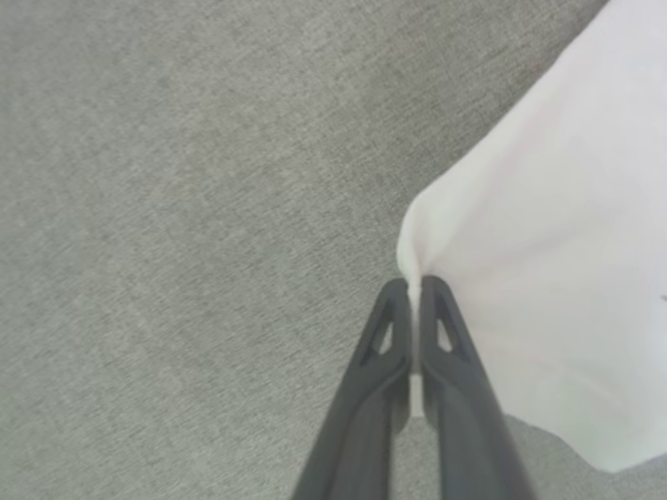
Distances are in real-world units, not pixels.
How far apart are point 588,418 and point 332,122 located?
0.410 ft

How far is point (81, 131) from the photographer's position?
0.187 meters

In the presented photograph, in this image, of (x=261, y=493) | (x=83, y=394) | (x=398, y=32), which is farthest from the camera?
(x=83, y=394)

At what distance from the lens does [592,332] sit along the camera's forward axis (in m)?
0.125

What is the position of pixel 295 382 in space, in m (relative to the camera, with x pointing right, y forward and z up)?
(-0.013, 0.160, -0.045)

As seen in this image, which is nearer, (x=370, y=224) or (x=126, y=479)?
(x=370, y=224)

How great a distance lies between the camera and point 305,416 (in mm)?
159

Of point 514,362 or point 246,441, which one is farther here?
point 246,441

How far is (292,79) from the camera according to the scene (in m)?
0.155

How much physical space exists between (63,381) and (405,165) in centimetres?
15.4

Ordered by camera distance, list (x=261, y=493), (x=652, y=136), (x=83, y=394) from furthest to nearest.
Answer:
1. (x=83, y=394)
2. (x=261, y=493)
3. (x=652, y=136)

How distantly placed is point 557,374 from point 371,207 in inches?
3.10

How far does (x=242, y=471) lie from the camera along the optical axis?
170 mm

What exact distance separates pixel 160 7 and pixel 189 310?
0.106 meters

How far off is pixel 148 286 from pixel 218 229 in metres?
0.035

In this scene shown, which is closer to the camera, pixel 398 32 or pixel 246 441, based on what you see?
pixel 398 32

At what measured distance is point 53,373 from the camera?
0.197 metres

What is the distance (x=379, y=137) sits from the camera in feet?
0.476

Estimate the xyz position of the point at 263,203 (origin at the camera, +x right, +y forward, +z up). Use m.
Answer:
(-0.023, 0.161, 0.016)

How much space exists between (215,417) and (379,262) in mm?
82

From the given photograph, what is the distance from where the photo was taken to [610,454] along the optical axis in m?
0.128

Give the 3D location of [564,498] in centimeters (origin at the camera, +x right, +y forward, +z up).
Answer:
(7.2, 13.2, -8.0)

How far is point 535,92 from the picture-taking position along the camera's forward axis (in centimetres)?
12.5
